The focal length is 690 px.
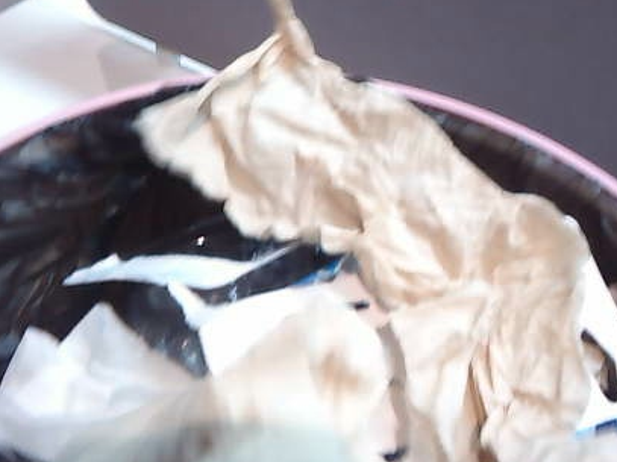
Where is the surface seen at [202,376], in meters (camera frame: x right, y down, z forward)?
(-0.029, 0.039, 0.188)

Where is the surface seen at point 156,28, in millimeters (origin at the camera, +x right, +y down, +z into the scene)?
(-142, -191, 640)

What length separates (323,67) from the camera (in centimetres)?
22.4

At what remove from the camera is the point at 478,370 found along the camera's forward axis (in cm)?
16.4

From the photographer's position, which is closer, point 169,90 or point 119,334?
point 119,334

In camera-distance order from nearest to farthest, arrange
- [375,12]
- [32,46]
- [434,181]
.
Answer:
1. [434,181]
2. [375,12]
3. [32,46]

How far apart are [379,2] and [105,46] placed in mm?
343

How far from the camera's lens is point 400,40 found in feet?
1.612

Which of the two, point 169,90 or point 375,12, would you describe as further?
point 375,12

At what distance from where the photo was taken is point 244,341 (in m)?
0.178

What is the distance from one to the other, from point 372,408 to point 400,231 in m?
0.049

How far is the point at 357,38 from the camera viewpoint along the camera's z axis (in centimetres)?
51.3

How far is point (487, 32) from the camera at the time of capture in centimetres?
45.0

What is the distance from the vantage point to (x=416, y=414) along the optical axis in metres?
0.158

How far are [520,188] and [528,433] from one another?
0.087 m

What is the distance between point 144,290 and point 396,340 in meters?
0.076

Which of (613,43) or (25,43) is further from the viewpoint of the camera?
(25,43)

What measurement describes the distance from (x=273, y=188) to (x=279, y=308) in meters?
0.040

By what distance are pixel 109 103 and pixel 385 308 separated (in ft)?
0.380

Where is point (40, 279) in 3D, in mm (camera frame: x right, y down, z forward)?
(-84, 15, 214)

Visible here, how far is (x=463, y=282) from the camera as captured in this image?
180 mm

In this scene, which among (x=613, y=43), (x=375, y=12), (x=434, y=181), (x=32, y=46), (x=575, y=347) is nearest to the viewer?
(x=575, y=347)

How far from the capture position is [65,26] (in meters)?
0.725
